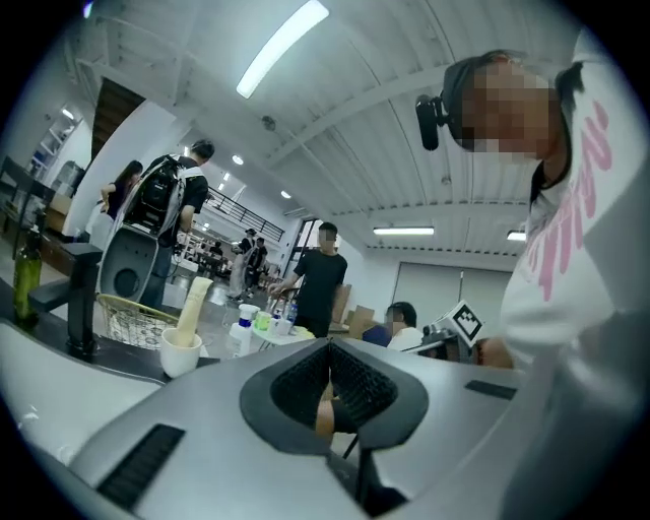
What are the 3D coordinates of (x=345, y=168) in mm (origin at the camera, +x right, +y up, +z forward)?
(293, 1436, 2127)

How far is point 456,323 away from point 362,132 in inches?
82.57

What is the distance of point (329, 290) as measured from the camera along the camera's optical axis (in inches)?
56.78

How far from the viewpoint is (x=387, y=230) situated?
2686 millimetres

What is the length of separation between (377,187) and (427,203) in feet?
2.874

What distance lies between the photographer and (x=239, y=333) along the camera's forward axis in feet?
0.949

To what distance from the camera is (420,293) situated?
360.4cm

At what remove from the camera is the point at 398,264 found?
411.0 cm

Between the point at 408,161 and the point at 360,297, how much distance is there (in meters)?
3.776

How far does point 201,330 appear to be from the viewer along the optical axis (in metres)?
1.583

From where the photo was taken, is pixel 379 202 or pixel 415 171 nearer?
pixel 415 171

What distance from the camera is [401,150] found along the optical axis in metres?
1.522

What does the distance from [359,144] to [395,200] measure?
1.180m

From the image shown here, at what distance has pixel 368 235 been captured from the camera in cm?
403.5

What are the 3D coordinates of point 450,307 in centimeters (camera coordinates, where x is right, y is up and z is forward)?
(297.9, -110.3, 302.6)

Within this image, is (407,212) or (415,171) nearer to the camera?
(415,171)

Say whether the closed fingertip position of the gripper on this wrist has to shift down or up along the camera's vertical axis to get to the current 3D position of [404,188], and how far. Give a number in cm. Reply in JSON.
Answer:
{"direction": "up", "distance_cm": 118.6}

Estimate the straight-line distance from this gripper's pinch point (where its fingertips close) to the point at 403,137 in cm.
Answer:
210.4

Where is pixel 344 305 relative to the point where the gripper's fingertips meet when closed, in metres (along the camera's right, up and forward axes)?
(0.569, -1.341, 4.648)

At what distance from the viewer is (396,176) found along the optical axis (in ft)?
6.329

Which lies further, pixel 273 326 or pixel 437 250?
pixel 437 250

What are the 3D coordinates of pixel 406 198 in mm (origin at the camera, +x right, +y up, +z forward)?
(1328, 1049, 2272)

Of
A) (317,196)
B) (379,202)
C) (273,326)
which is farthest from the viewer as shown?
(317,196)

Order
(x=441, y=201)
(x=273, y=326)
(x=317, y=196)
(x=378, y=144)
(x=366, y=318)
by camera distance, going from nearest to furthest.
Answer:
(x=273, y=326) < (x=378, y=144) < (x=441, y=201) < (x=317, y=196) < (x=366, y=318)

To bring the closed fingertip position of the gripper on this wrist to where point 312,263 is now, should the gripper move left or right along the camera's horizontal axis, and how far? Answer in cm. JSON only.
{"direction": "left", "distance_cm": 14.8}

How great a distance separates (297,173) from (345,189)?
94.1 cm

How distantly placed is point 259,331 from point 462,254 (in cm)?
432.8
